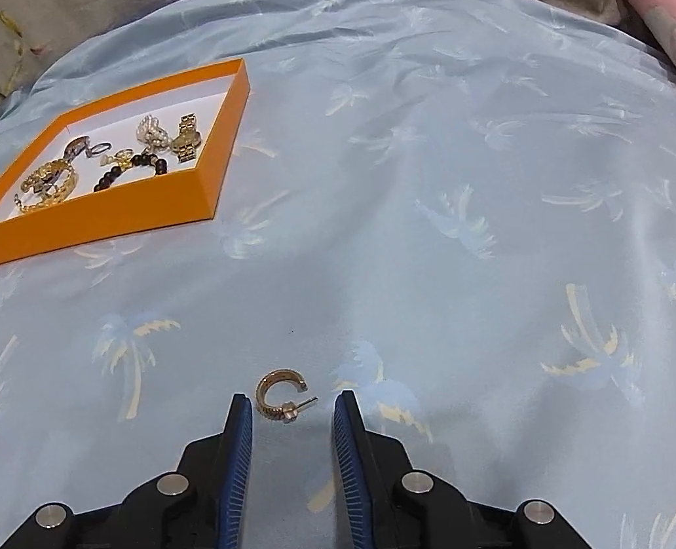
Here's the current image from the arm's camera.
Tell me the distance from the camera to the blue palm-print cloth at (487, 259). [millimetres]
167
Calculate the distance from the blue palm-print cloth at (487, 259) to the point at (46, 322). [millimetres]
213
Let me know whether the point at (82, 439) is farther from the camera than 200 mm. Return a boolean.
false
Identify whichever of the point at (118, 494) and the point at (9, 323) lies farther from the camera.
point at (9, 323)
